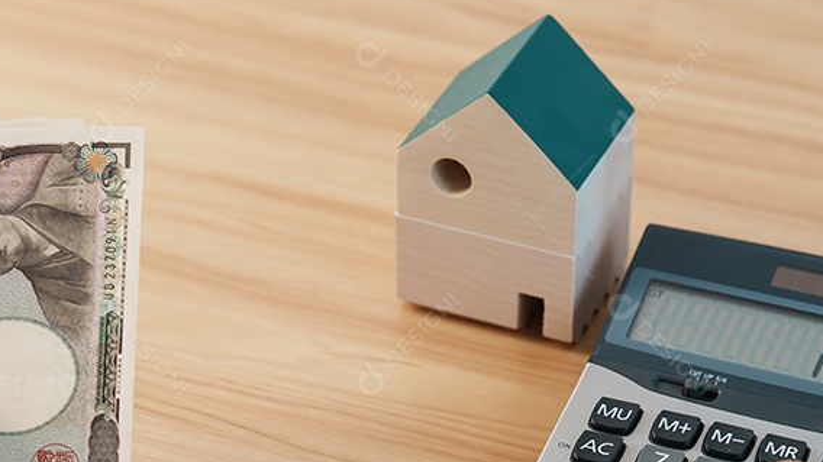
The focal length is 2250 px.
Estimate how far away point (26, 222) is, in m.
0.740
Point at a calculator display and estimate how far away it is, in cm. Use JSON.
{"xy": [804, 346], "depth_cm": 74.9}
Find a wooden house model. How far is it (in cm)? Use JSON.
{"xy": [517, 189], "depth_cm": 77.0}
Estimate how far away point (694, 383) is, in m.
0.745
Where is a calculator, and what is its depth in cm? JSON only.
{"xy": [733, 417], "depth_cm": 73.3}
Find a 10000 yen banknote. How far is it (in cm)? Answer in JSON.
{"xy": [36, 371], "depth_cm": 73.6}
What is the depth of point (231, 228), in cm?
85.6
